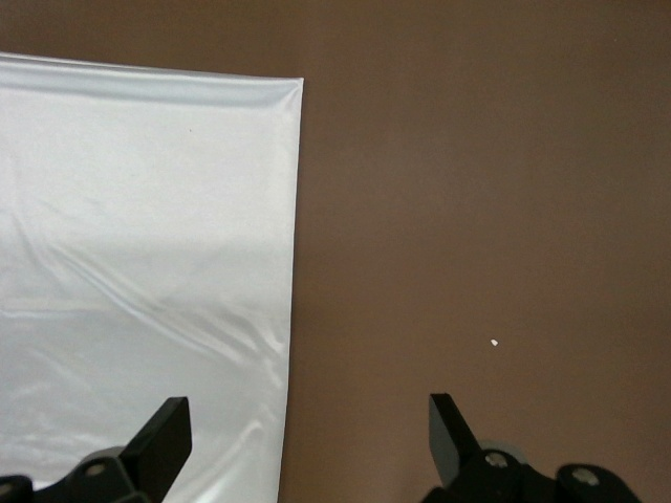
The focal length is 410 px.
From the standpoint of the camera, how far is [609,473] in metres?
0.10

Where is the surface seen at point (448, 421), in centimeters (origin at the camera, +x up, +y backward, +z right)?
(-5.3, -12.7, 3.4)

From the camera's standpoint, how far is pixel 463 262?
0.55 meters

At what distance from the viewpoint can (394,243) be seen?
0.54 meters

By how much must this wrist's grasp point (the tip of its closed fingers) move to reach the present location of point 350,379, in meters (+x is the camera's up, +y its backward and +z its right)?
(-0.116, -0.399, 0.028)

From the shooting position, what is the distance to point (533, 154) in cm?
53.5

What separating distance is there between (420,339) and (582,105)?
37.7 cm

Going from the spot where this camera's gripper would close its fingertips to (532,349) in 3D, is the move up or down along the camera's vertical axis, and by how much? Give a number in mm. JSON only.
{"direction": "down", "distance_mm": 75}

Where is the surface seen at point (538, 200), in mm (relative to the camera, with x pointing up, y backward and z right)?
(70, -542, 269)

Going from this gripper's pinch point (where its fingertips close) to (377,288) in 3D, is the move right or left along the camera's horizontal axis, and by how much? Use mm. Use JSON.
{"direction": "right", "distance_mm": 65}

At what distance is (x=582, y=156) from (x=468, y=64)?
196 millimetres

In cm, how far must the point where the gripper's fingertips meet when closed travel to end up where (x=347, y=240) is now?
38.6

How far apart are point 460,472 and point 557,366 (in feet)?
1.81

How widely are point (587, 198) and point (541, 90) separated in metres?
0.16

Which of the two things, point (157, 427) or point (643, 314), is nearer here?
point (157, 427)

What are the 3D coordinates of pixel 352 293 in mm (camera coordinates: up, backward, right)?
(-55, -551, 20)

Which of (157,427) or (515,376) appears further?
(515,376)

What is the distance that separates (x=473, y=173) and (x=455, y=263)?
122mm

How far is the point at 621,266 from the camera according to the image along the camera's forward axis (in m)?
0.55

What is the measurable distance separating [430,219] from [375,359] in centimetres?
20.6

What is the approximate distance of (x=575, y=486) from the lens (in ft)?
0.30

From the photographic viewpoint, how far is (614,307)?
1.835 ft

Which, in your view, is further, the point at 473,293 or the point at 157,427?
the point at 473,293

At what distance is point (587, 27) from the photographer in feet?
1.71

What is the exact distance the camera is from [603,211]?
0.55 m
